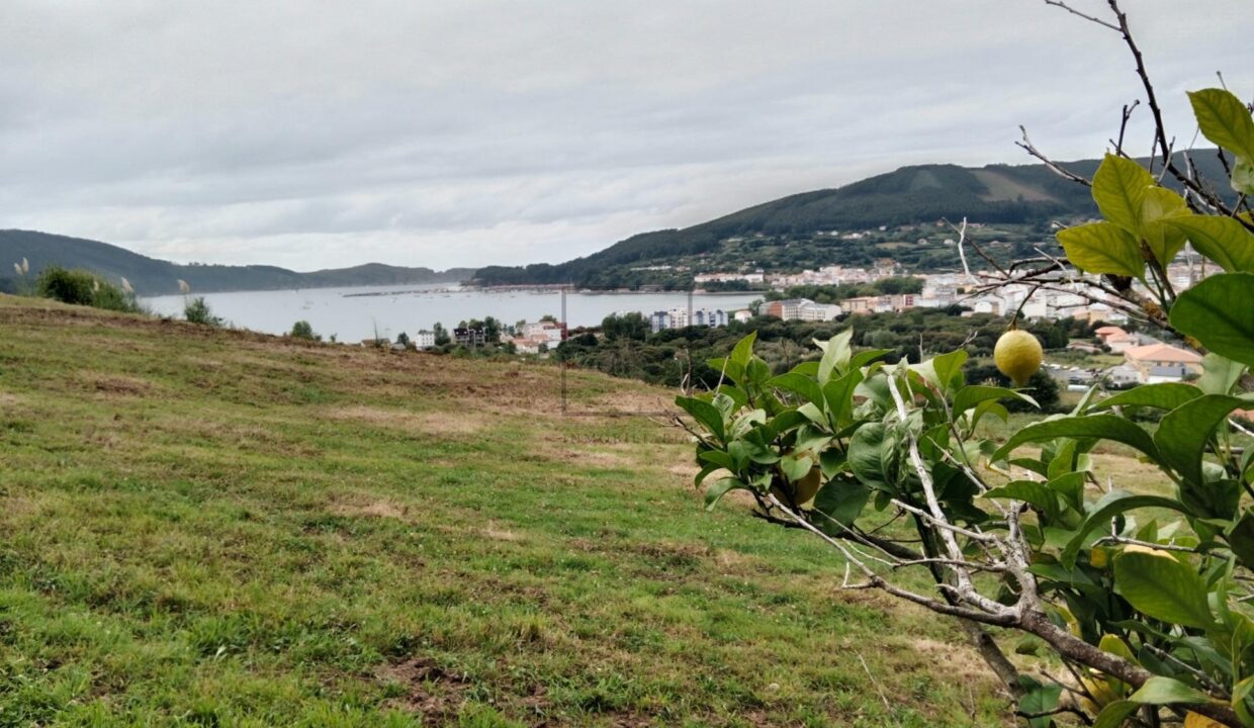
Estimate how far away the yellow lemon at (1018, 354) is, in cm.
87.9
